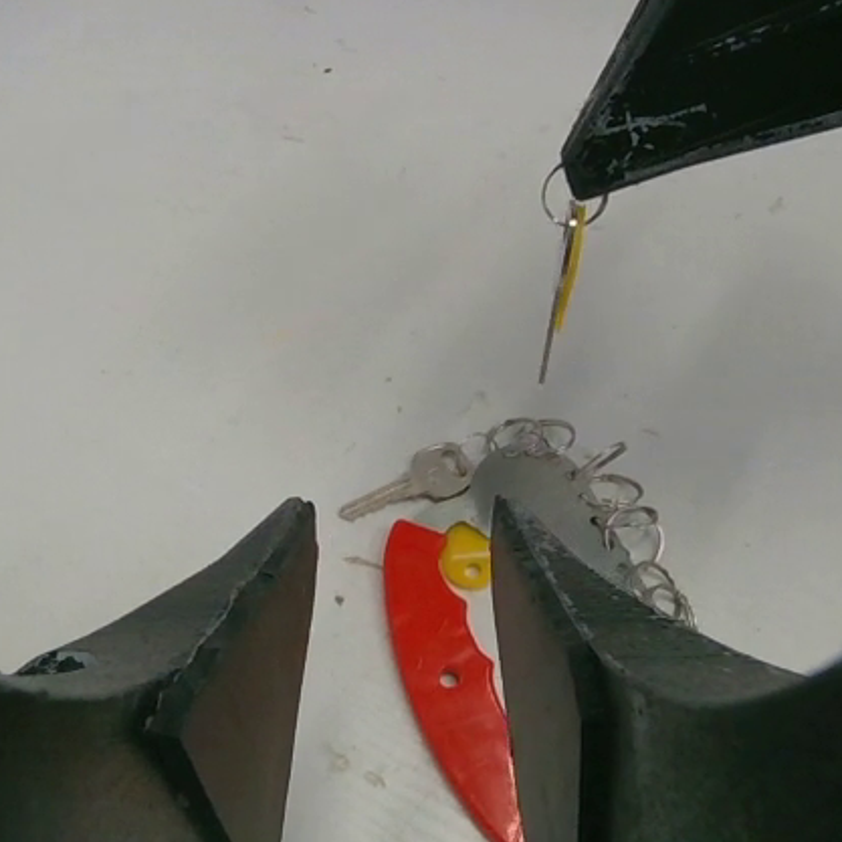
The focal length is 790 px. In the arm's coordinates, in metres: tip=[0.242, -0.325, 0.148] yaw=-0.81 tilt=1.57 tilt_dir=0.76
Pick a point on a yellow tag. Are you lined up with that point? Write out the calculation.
Yellow tag: pixel (467, 556)
Spot straight below the gripper: (403, 736)
Error right in the image ≈ 0.021 m
Error up in the image ≈ 0.061 m
Image right, in the arm's axes = (cos(yaw), sin(yaw)) = (cos(-0.81), sin(-0.81)) = (0.689, -0.724)
Image up, in the arm's axes = (-sin(yaw), cos(yaw)) = (0.724, 0.689)
Move = error right * image right + error up * image up = 0.021 * (0.689, -0.724) + 0.061 * (0.724, 0.689) = (0.059, 0.027) m
New position = tip + move = (0.242, -0.325) + (0.059, 0.027) = (0.301, -0.298) m
Distance to move = sqrt(0.059^2 + 0.027^2) = 0.065 m
Lined up (within 0.02 m)? 0.065 >= 0.02, so no
